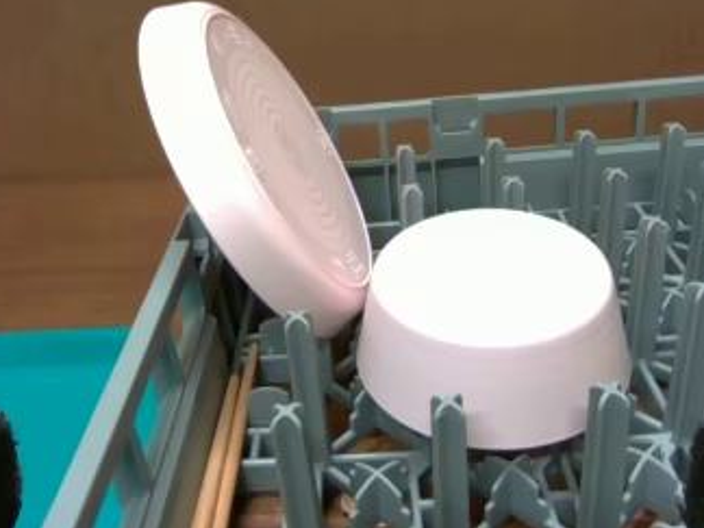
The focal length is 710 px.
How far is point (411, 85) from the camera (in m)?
0.612
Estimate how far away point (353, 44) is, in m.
0.600
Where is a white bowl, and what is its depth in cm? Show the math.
Pixel: (494, 324)
Opposite edges: (361, 330), (622, 330)
Apparent size = 622 - 361 = 261 px
Real size ~ 10.3 cm
Depth = focal length * real size / apparent size = 710 * 10.3 / 261 = 28.0 cm
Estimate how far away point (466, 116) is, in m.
0.461
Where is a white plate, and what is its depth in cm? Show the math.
Pixel: (253, 159)
Opposite edges: (166, 6), (346, 321)
Apparent size = sqrt((346 - 166)**2 + (321 - 6)**2) = 363 px
Real size ~ 16.3 cm
Depth = focal length * real size / apparent size = 710 * 16.3 / 363 = 31.9 cm
